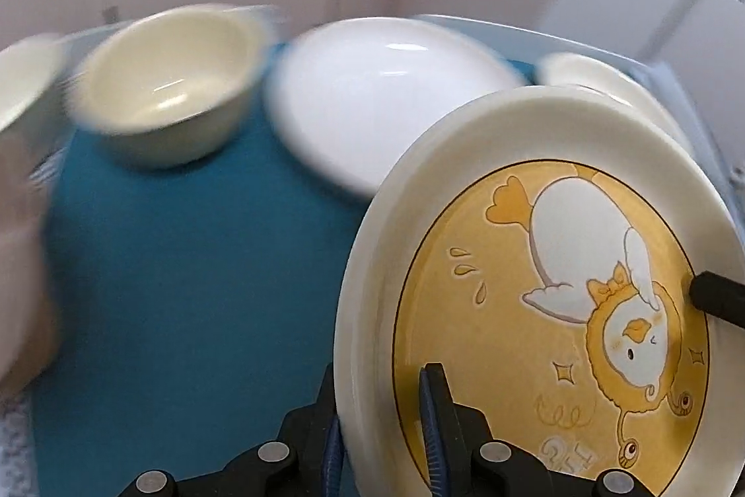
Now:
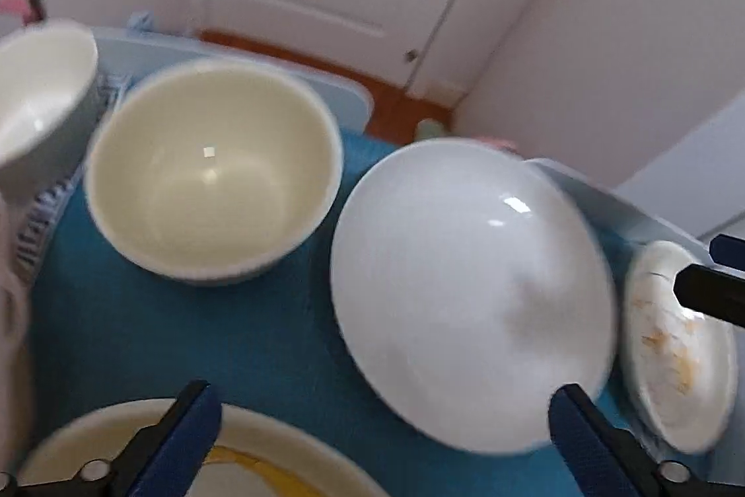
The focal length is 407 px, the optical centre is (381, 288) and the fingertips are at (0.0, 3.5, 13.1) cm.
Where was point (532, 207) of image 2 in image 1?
[426, 46]
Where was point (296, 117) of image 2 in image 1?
[221, 32]
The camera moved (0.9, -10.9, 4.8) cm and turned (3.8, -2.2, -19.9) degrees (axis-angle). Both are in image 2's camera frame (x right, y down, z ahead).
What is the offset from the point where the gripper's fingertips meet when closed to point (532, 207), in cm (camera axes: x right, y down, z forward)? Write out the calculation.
In image 1: (426, 46)
Lens distortion: too large to triangulate
Estimated depth ≈ 29.4 cm
Right of the camera ≈ 11.6 cm
Down from the camera ≈ -6.3 cm
From the fingertips = (right, down, depth) − fingertips = (11.6, -6.3, 29.4) − (0.0, 3.5, 13.1) = (11.6, -9.8, 16.3) cm
Between the fingers? no
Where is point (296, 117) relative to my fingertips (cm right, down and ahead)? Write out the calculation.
In image 1: (221, 32)
Lens distortion: too large to triangulate
Estimated depth ≈ 21.9 cm
Right of the camera ≈ -4.9 cm
Down from the camera ≈ -10.0 cm
From the fingertips = (right, down, depth) − fingertips = (-4.9, -10.0, 21.9) − (0.0, 3.5, 13.1) = (-4.9, -13.5, 8.8) cm
Between the fingers? no
